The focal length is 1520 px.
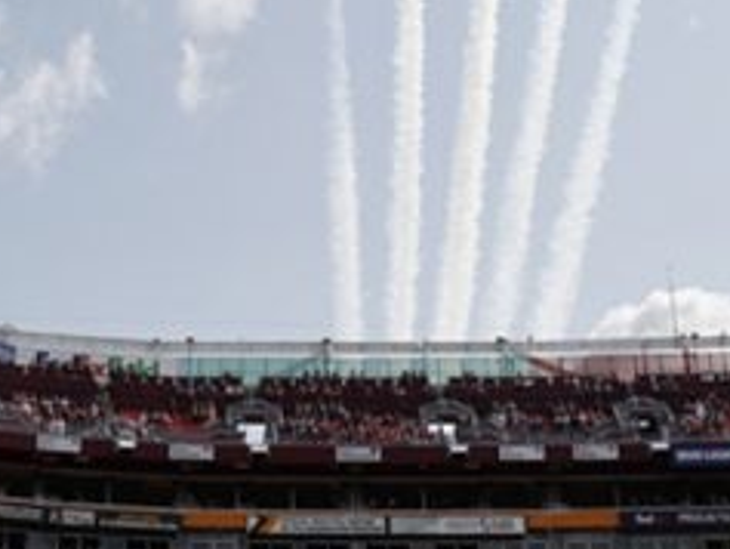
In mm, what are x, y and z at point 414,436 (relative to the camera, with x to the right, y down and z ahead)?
(1827, 6536, 63255)

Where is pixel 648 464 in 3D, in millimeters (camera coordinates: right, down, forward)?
(10542, 7263, 61999)

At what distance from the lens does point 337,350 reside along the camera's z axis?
240 feet

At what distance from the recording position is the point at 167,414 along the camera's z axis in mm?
65211

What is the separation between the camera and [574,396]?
68.5 metres

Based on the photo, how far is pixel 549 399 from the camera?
68.7 metres

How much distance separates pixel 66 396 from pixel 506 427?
730 inches

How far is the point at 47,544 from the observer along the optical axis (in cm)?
5713

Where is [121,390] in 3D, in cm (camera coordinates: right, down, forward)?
(-1068, 514, 6658)

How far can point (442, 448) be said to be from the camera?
61.0 meters

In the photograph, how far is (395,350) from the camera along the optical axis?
74.2 metres

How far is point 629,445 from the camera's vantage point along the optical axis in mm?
61675

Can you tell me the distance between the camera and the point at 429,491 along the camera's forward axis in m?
61.7
